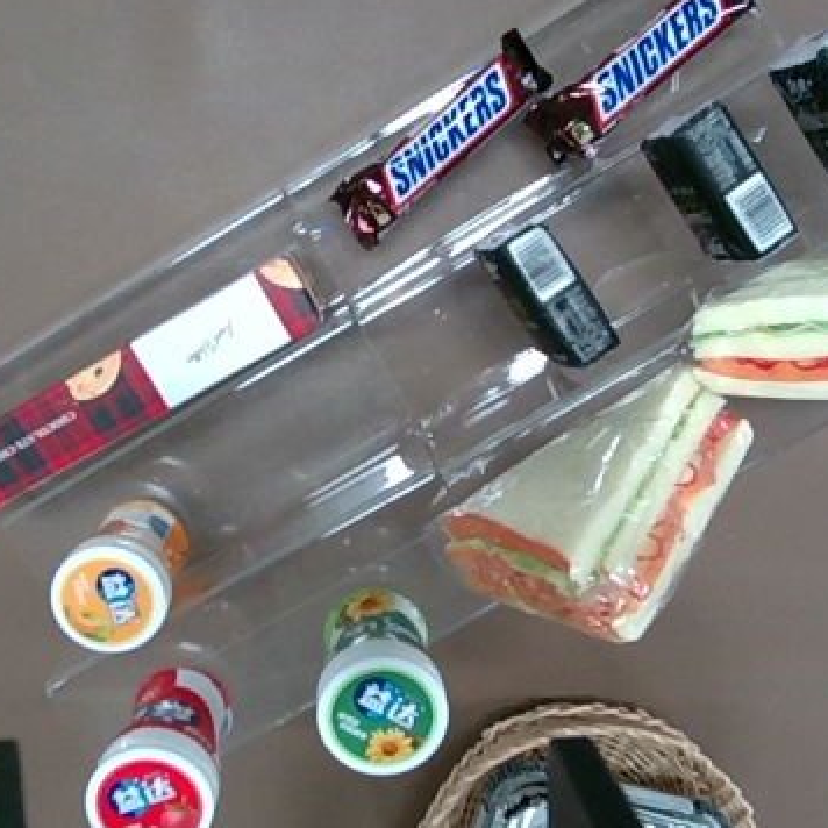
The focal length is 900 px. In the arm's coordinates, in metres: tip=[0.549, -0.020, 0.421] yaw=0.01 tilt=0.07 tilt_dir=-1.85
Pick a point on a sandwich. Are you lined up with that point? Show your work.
Sandwich: at (580, 540)
Spot straight below the gripper: (350, 392)
Gap right in the picture ≈ 0.092 m
Gap up in the picture ≈ -0.023 m
Picture right, in the arm's axes = (cos(yaw), sin(yaw)) = (cos(0.01), sin(0.01)) = (1.000, 0.010)
Picture up, in the arm's axes = (-sin(yaw), cos(yaw)) = (-0.010, 1.000)
Move = gap right * picture right + gap up * picture up = 0.092 * (1.000, 0.010) + (-0.023) * (-0.010, 1.000) = (0.092, -0.022) m
Target = tip + move = (0.549, -0.020) + (0.092, -0.022) = (0.641, -0.042) m
Distance to move = sqrt(0.092^2 + (-0.022)^2) = 0.095 m
Lined up (within 0.02 m)? 0.095 >= 0.02, so no
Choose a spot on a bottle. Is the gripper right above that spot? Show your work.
Bottle: at (382, 698)
Spot straight below the gripper: (350, 392)
Gap right in the picture ≈ 0.016 m
Gap up in the picture ≈ -0.094 m
Picture right, in the arm's axes = (cos(yaw), sin(yaw)) = (cos(0.01), sin(0.01)) = (1.000, 0.010)
Picture up, in the arm's axes = (-sin(yaw), cos(yaw)) = (-0.010, 1.000)
Move = gap right * picture right + gap up * picture up = 0.016 * (1.000, 0.010) + (-0.094) * (-0.010, 1.000) = (0.017, -0.094) m
Target = tip + move = (0.549, -0.020) + (0.017, -0.094) = (0.566, -0.114) m
Distance to move = sqrt(0.017^2 + (-0.094)^2) = 0.096 m
Lined up (within 0.02 m)? 0.096 >= 0.02, so no
